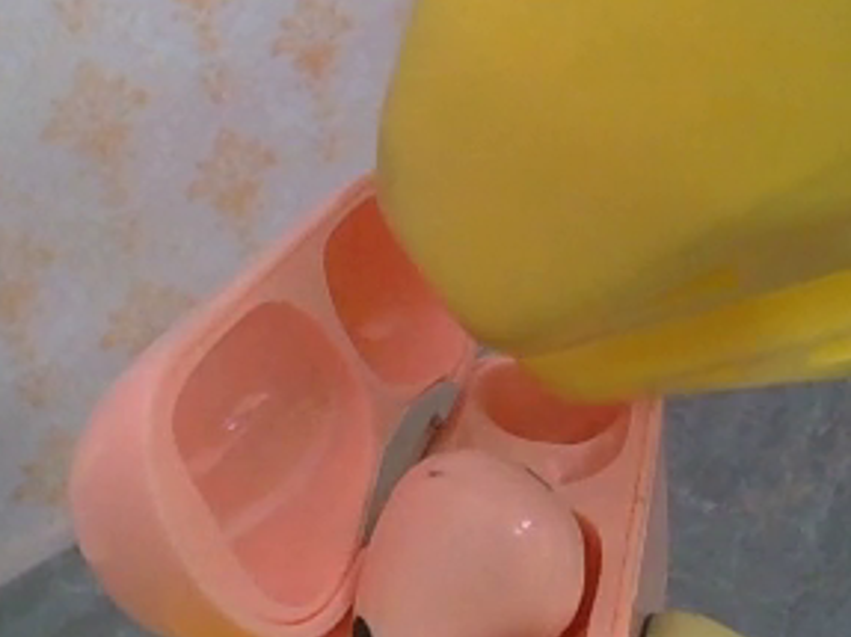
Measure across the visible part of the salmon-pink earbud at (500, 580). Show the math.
Physical size ~ 1.5 cm
Endpoints: (360, 580), (585, 580)
Size in pixels = 585 - 360 = 225 px
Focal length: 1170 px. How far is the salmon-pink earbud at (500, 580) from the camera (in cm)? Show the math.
Distance = focal length * physical size / size in pixels = 1170 * 1.5 / 225 = 7.8 cm
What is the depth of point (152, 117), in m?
0.622
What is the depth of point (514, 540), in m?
0.074
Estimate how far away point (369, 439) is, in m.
0.090
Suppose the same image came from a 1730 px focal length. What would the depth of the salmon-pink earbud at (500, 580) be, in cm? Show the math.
Distance = focal length * physical size / size in pixels = 1730 * 1.5 / 225 = 11.5 cm
